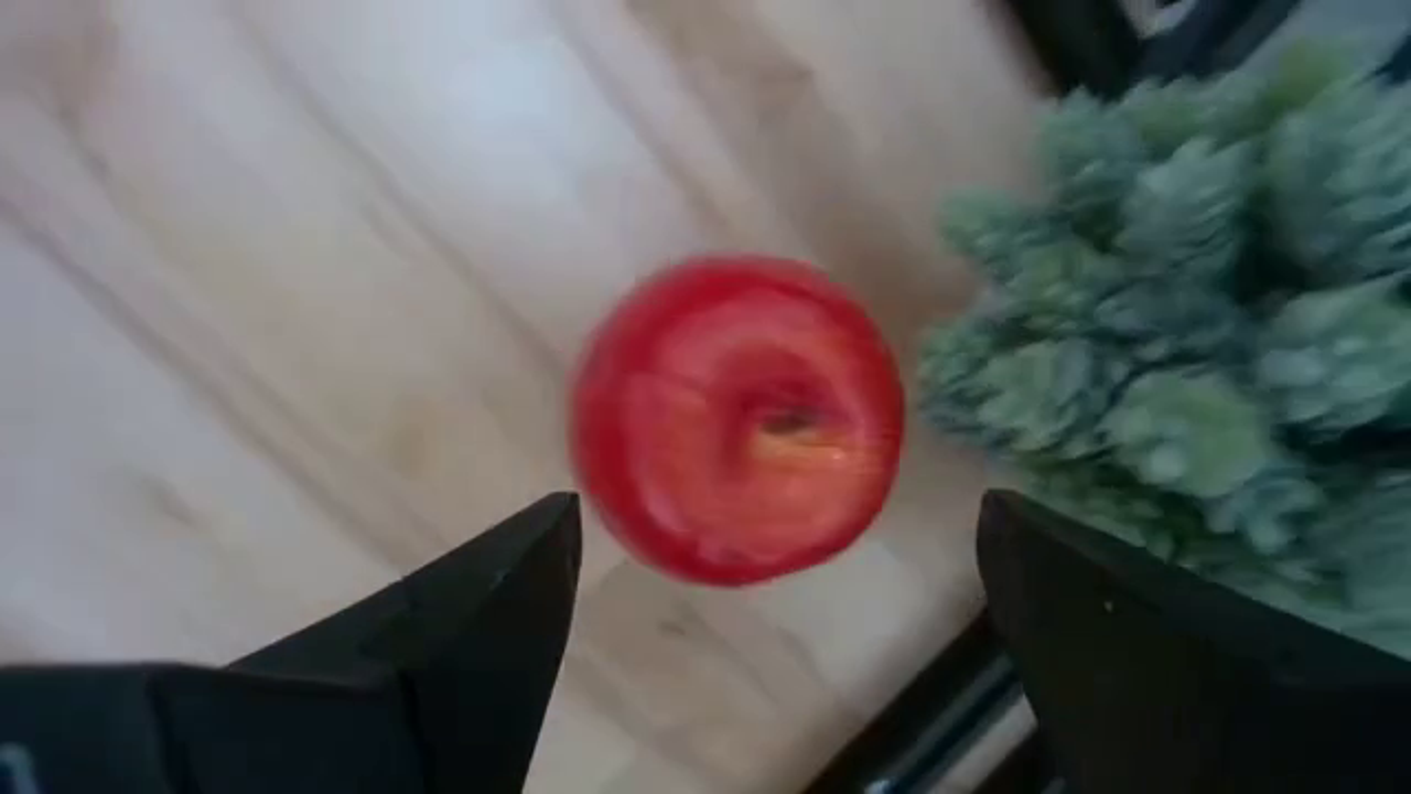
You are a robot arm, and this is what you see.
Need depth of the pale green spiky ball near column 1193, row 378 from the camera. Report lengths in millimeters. About 122 mm from the camera.
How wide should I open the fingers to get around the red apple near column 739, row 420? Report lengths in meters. Maybe 0.075 m.
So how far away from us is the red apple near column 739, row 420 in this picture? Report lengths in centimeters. It's roughly 15.3 cm from the lens.
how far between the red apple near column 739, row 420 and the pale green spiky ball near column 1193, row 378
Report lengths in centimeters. ~8.3 cm
